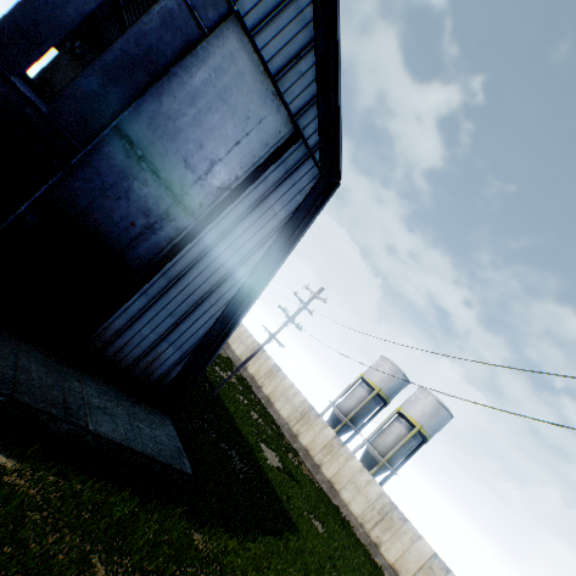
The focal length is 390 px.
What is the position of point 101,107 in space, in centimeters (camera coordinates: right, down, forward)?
(-475, -451, 1033)

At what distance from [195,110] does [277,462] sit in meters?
22.1

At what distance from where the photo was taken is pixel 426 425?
35227 millimetres

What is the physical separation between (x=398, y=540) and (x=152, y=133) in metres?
27.8

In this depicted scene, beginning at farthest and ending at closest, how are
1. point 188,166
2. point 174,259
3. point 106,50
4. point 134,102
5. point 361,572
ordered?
point 361,572
point 174,259
point 188,166
point 134,102
point 106,50

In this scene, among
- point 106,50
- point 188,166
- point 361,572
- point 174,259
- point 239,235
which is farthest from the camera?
point 361,572

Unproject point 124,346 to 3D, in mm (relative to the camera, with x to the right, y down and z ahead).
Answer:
(-5716, 2086, 13380)

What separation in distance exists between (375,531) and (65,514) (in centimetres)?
2451

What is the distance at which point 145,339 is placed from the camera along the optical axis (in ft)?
44.9

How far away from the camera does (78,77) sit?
9862 mm

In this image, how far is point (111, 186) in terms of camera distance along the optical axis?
11.3 metres

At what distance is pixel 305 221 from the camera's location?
1489cm

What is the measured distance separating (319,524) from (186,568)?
14937mm

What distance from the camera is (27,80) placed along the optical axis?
46.1m

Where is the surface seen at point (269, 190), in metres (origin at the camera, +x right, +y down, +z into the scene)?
(-0.65, -3.27, 13.80)

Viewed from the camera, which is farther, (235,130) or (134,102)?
(235,130)

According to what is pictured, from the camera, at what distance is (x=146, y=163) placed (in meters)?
11.5

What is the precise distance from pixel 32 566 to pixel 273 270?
1088 cm

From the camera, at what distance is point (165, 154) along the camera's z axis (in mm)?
11646

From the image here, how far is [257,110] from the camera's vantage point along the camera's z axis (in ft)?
41.0

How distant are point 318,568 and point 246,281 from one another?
42.7 feet

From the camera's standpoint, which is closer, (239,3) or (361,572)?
(239,3)
